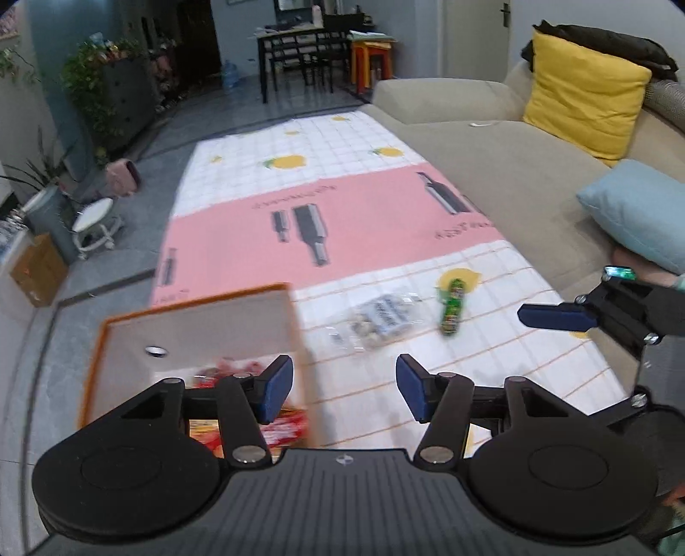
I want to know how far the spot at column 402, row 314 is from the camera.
I'd say 14.8in.
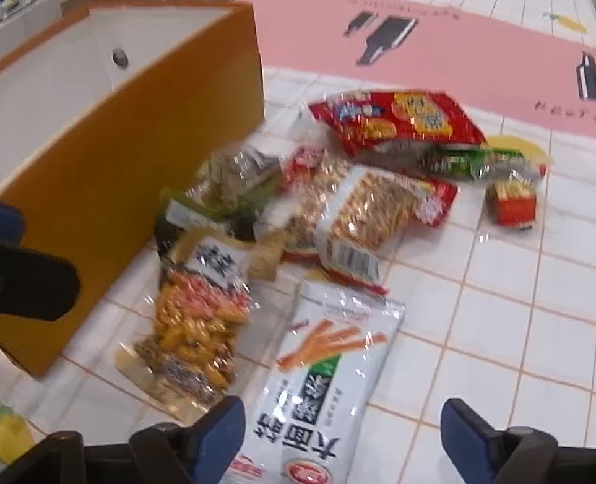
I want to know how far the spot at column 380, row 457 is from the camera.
I'd say 8.6in.
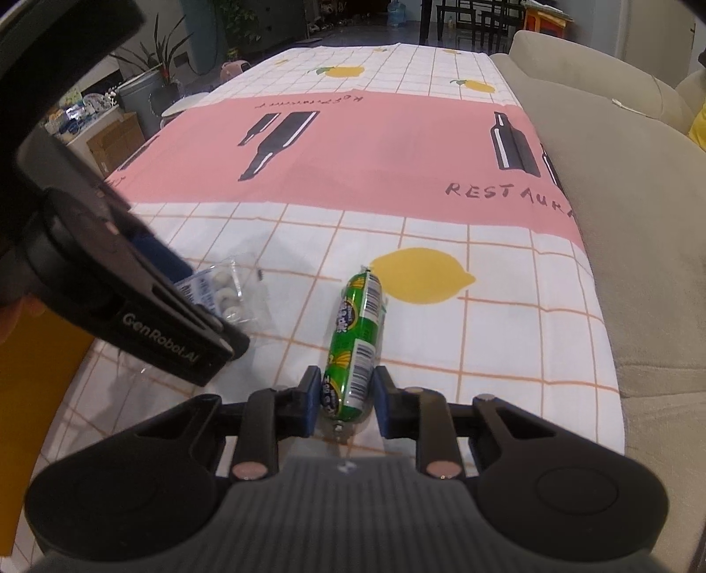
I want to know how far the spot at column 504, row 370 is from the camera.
I'd say 6.5in.
